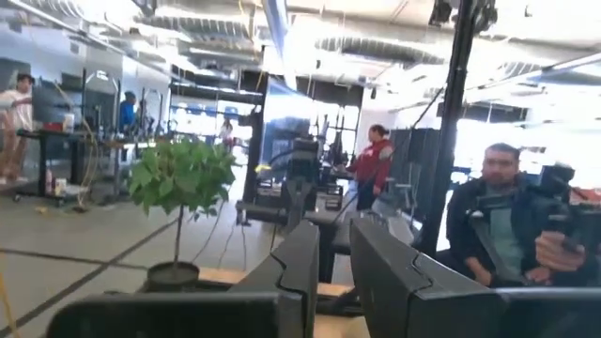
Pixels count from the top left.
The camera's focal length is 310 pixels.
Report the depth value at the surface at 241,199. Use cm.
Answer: approximately 130.7 centimeters
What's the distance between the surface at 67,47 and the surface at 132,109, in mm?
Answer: approximately 1103 millimeters
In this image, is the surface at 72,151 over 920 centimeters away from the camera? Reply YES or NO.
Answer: NO
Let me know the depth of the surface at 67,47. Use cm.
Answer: approximately 413.4 centimeters
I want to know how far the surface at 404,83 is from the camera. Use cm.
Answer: approximately 460.6 centimeters
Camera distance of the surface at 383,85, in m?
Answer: approximately 4.658 meters
